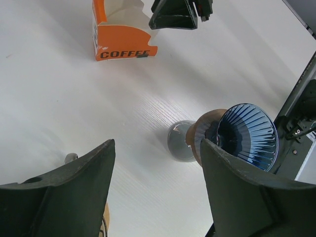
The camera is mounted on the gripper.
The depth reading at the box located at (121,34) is 0.300 m.
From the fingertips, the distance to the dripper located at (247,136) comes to 0.187 m.
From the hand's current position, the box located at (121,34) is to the left.
